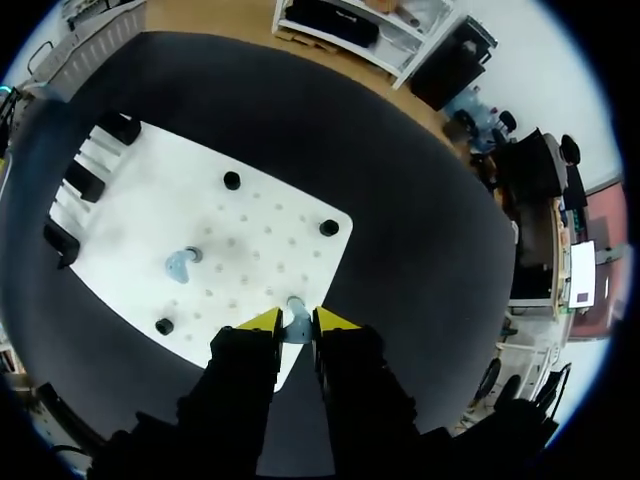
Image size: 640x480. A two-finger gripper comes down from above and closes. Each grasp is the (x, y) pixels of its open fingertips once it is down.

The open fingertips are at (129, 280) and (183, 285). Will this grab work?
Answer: No

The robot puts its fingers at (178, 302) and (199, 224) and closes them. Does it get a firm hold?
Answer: Yes

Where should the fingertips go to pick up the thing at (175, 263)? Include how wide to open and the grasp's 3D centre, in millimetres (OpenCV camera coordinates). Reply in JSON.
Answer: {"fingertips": [[165, 256], [210, 268]], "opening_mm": 36, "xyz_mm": [-82, 20, 129]}

